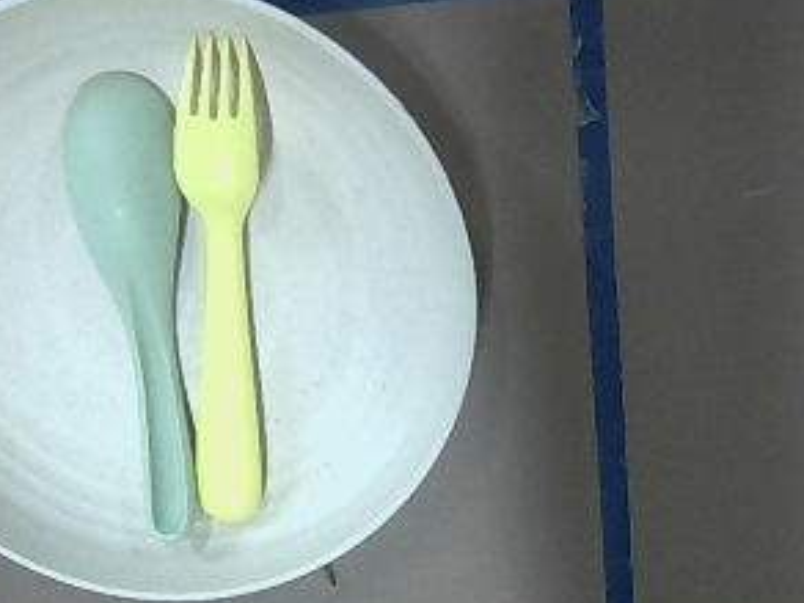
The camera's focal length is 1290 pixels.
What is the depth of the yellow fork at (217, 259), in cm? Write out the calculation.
True size ≈ 15.6 cm
Opposite edges: (216, 37), (220, 518)
Size in the image = √((220 - 216)² + (518 - 37)²) = 481 px
Distance from the camera = focal length · true size / size in the image = 1290 · 15.6 / 481 = 41.8 cm
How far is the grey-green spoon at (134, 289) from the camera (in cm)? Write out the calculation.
True size ≈ 15.1 cm
Opposite edges: (110, 72), (163, 535)
Size in the image = √((163 - 110)² + (535 - 72)²) = 466 px
Distance from the camera = focal length · true size / size in the image = 1290 · 15.1 / 466 = 41.8 cm
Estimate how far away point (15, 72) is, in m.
0.394
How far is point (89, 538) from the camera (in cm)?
44.0
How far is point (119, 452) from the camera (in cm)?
44.1
